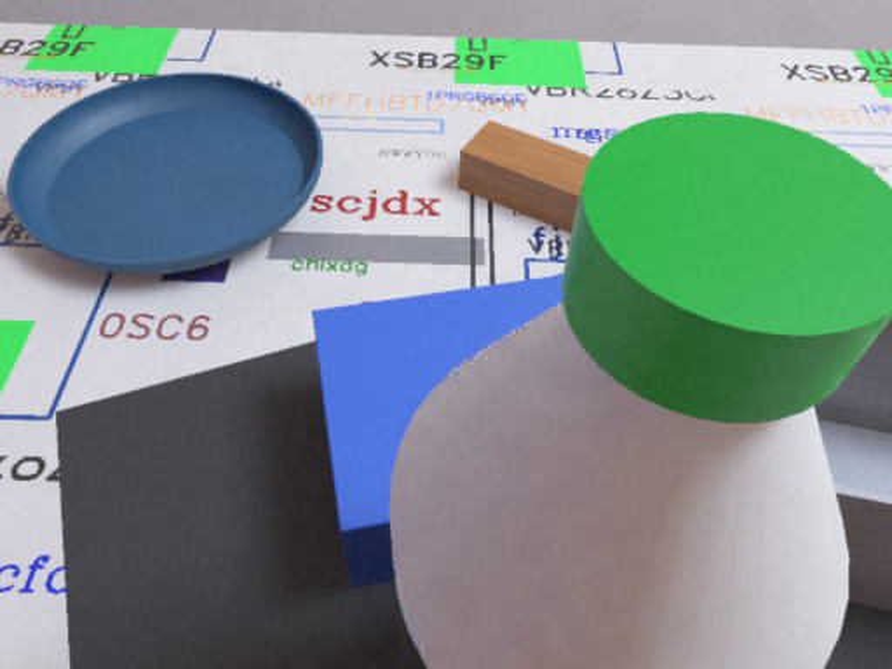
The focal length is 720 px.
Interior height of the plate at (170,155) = 1.5 centimetres
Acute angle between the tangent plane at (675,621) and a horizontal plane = 61°
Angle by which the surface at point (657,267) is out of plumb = 90°
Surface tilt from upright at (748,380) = 0°
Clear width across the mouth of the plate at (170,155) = 14.0 centimetres
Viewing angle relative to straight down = 39°
